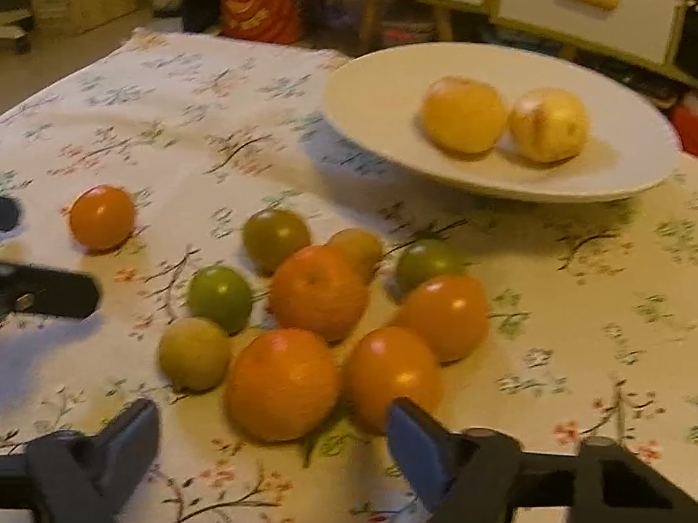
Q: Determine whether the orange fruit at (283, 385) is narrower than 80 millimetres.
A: Yes.
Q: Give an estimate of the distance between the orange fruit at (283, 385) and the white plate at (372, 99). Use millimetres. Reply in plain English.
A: The actual distance between the orange fruit at (283, 385) and the white plate at (372, 99) is close to 213 millimetres.
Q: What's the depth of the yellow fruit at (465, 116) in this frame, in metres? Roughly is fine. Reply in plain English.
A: The yellow fruit at (465, 116) has a depth from the camera of 0.28 metres.
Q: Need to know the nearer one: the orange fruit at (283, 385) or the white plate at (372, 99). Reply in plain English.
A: Of the orange fruit at (283, 385) and the white plate at (372, 99), the camera is closer to the orange fruit.
